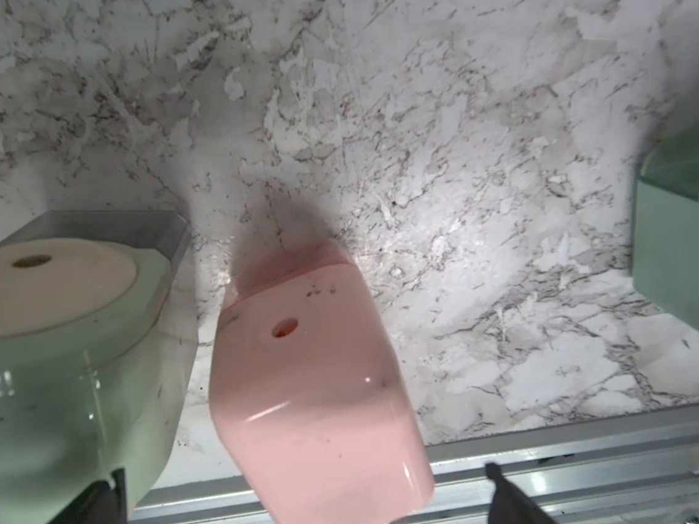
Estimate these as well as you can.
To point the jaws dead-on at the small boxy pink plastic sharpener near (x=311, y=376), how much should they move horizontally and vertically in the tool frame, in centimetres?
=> right by 0.4 cm, up by 1.9 cm
